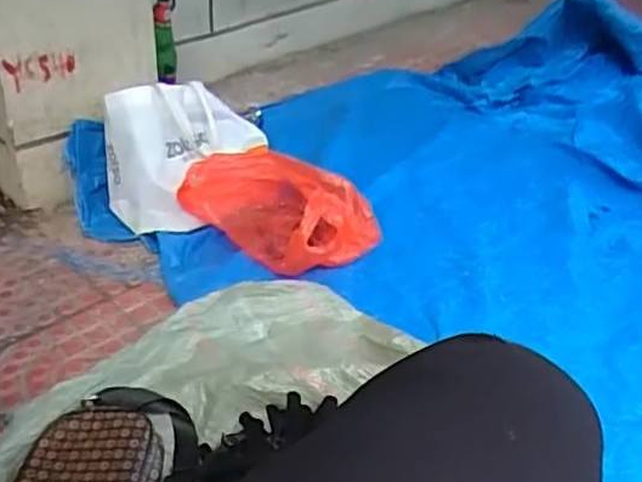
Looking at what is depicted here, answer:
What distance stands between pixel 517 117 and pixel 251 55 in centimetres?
64.1

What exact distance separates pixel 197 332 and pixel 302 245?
204mm

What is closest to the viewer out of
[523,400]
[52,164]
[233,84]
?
[523,400]

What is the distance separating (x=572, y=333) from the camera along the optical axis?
113.8 centimetres

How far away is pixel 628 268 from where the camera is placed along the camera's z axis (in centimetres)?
128.0

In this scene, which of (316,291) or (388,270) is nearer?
(316,291)

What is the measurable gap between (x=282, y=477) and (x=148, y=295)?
81.7 centimetres

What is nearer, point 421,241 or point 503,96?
point 421,241

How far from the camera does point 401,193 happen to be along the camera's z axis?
1.375m

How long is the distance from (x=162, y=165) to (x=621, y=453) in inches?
32.89

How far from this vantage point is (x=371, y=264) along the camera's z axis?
1.239m

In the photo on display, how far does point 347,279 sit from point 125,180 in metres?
0.417

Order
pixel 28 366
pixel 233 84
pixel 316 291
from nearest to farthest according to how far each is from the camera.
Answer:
1. pixel 28 366
2. pixel 316 291
3. pixel 233 84

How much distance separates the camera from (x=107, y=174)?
1240 mm

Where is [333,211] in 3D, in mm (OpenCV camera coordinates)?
(18, -44, 1126)

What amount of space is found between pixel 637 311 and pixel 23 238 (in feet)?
3.360

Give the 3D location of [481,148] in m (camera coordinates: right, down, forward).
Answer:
(0.324, -0.185, 1.501)

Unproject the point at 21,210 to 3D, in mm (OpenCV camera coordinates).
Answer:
(-520, -52, 1215)

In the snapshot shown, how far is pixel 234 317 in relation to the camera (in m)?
1.050

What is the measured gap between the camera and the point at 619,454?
3.097 ft

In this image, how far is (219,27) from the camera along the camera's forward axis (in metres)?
1.614

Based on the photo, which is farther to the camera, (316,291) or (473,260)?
(473,260)

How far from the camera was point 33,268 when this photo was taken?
1.127m
